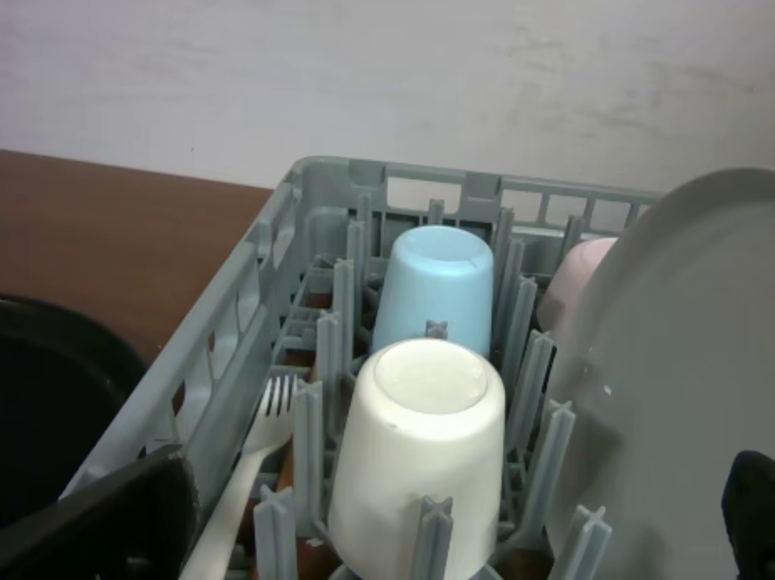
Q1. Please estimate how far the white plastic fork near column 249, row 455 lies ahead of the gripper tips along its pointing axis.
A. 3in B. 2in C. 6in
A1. C. 6in

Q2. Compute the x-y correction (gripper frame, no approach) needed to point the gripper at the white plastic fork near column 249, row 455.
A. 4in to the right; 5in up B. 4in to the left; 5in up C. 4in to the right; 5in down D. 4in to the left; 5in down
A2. D. 4in to the left; 5in down

